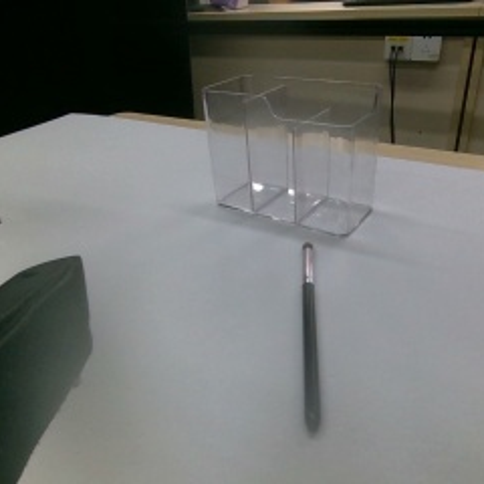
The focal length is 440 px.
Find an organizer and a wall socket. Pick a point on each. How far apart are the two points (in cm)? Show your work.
Organizer: at (293, 126), depth ≈ 30.5 cm
Wall socket: at (420, 47), depth ≈ 136.7 cm
Offset in the image plane ≈ 71.0 cm
Depth offset = 136.7 - 30.5 = 106.2 cm
Total distance = √(offset in the image plane² + depth offset²) = √(71.0² + 106.2²) = 127.7 cm
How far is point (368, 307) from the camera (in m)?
0.26
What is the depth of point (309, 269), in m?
0.29
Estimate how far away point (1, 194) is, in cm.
43.9
